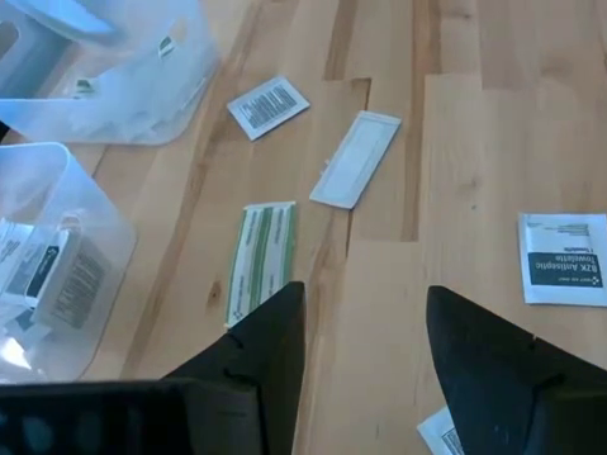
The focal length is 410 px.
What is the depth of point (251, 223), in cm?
28.8
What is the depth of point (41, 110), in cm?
33.4
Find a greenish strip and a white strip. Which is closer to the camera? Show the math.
Greenish strip: pixel (260, 257), depth: about 27.2 cm
White strip: pixel (355, 156), depth: about 30.2 cm
Compare the depths: 27.2 < 30.2
Answer: greenish strip
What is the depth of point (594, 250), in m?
0.23
